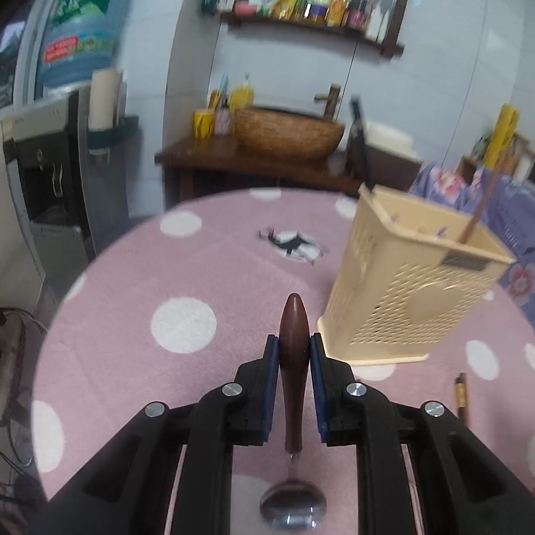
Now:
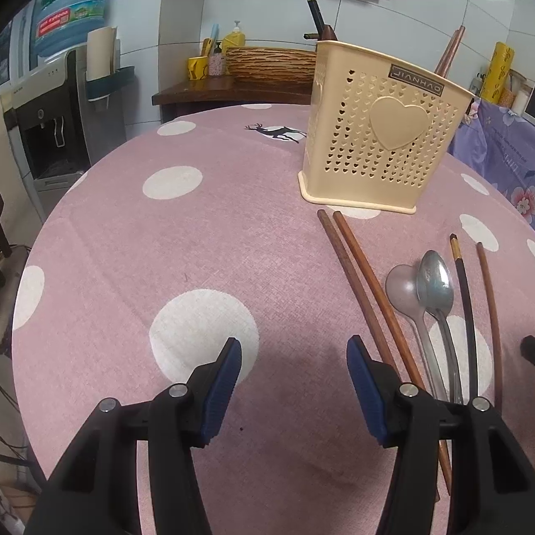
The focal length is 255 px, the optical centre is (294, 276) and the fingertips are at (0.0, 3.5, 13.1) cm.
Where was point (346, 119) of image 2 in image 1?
[383, 306]
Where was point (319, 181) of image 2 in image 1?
[343, 349]
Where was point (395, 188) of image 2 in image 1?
[413, 346]
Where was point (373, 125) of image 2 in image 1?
[409, 308]
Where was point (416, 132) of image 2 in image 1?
[448, 307]
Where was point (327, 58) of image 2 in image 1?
[378, 246]
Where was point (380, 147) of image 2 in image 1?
[409, 322]
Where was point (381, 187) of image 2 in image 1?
[400, 348]
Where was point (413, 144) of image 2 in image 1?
[441, 314]
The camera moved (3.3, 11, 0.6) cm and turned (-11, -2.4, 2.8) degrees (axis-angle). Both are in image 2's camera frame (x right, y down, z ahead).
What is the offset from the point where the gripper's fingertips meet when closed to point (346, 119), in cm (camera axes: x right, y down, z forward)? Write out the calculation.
In image 1: (383, 306)
Lens distortion: too large to triangulate
Estimated depth ≈ 17.3 cm
Right of the camera ≈ 4.1 cm
Down from the camera ≈ -12.6 cm
Offset = (right, down, depth) − fingertips = (4.1, -12.6, 17.3) − (0.0, 3.5, 13.1) = (4.1, -16.1, 4.2) cm
Between the fingers? no
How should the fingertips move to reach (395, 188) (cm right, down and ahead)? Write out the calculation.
In image 1: (413, 346)
Lens distortion: too large to triangulate
Estimated depth ≈ 23.3 cm
Right of the camera ≈ 10.2 cm
Down from the camera ≈ -9.0 cm
Offset = (right, down, depth) − fingertips = (10.2, -9.0, 23.3) − (0.0, 3.5, 13.1) = (10.2, -12.5, 10.2) cm
Between the fingers? no
